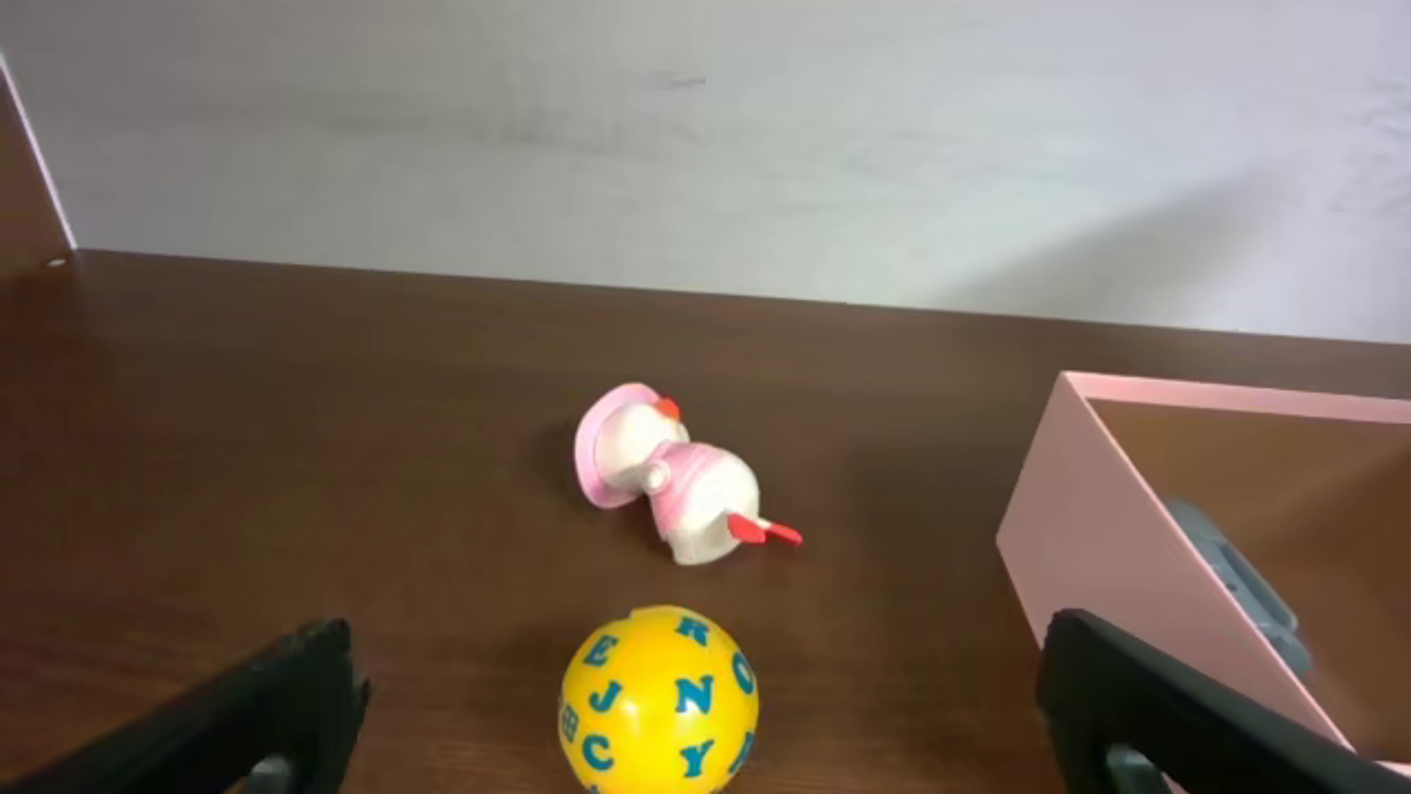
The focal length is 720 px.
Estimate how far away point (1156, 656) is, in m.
0.077
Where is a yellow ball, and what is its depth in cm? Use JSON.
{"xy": [658, 702], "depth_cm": 22.2}
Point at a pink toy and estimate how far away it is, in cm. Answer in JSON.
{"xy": [640, 455], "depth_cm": 35.0}
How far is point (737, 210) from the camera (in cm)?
58.5
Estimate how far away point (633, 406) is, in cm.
36.4
